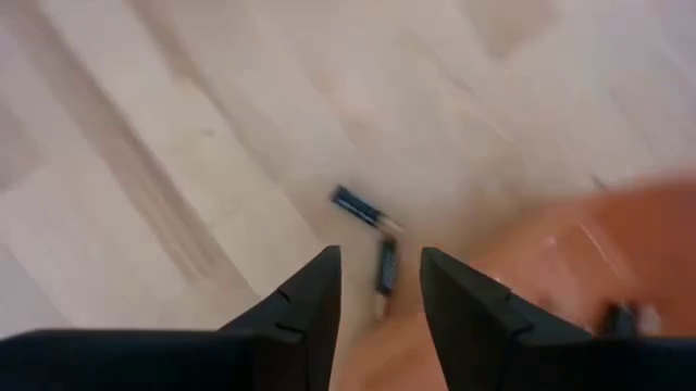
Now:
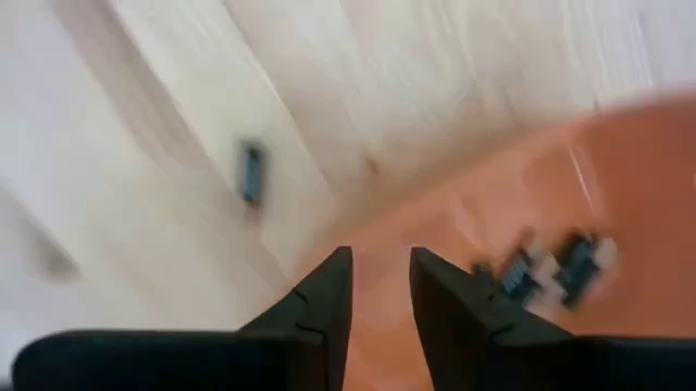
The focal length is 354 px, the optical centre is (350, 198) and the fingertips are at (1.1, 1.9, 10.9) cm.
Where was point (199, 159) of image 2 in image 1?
[230, 275]
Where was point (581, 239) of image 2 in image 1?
[616, 310]
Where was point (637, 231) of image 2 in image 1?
[679, 295]
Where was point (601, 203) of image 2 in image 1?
[630, 274]
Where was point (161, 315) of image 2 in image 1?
out of view
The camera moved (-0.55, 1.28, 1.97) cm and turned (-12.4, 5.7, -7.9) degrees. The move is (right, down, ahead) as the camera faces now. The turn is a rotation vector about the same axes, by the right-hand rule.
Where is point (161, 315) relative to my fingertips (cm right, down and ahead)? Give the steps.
Same point in image 1: out of view, so can't triangulate
Depth: about 19.4 cm
Right of the camera: about -10.5 cm
Down from the camera: about 6.5 cm
Offset = (right, down, depth) - fingertips = (-10.5, 6.5, 19.4) - (1.1, 1.9, 10.9) = (-11.6, 4.6, 8.5) cm
Would closing now pinch that exact spot? no
